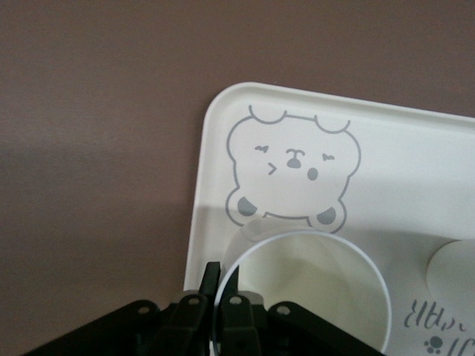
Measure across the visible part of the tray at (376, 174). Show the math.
Physical size: about 20.9 cm
Edges: (195, 198), (452, 240)
Size in pixels = sqrt((452 - 195)^2 + (240 - 198)^2) = 260 px
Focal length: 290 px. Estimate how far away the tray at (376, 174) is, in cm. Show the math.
Depth = focal length * physical size / size in pixels = 290 * 20.9 / 260 = 23.3 cm
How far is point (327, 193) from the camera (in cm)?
22.0
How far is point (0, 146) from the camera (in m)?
0.202
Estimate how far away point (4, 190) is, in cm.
20.4
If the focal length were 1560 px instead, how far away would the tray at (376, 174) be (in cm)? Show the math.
Depth = focal length * physical size / size in pixels = 1560 * 20.9 / 260 = 125.4 cm
